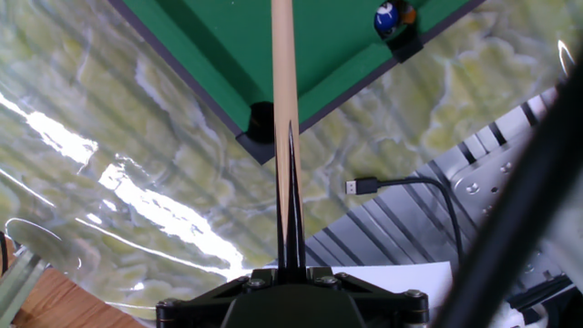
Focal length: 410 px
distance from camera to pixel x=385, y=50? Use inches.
14 inches
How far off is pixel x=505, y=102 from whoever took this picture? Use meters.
0.46 meters
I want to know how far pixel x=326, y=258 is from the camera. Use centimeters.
57 centimeters
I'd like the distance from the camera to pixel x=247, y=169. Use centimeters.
49 centimeters
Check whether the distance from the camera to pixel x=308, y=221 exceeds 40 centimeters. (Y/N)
Y
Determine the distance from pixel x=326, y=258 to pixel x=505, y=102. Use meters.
0.30 meters
